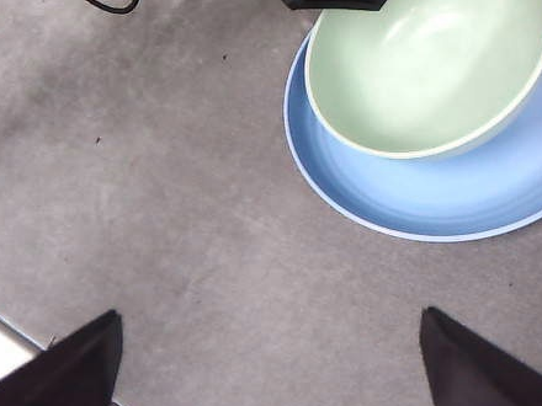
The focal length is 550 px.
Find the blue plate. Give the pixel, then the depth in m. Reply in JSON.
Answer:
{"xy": [508, 177], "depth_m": 0.329}

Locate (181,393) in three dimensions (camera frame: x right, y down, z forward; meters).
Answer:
(-0.056, 0.120, 0.354)

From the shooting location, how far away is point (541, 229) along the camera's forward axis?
0.317 meters

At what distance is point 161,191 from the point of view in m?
0.411

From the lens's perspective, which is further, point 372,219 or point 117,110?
point 117,110

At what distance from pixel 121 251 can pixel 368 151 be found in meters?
0.198

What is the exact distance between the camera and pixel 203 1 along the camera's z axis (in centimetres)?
46.1

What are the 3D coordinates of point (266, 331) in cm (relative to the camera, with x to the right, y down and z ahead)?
(-0.3, 8.1, 34.9)

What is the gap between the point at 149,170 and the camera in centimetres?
42.1

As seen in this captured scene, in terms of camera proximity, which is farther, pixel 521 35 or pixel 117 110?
pixel 117 110

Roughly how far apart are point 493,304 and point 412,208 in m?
0.071

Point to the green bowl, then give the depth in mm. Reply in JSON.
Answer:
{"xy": [428, 41], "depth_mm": 362}

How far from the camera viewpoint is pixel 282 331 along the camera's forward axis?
346 mm

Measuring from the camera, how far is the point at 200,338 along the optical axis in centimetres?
36.2

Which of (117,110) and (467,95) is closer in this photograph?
(467,95)

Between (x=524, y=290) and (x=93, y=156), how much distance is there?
324mm

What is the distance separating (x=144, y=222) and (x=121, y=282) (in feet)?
0.151

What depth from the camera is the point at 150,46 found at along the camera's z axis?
464mm

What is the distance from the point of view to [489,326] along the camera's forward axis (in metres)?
0.308
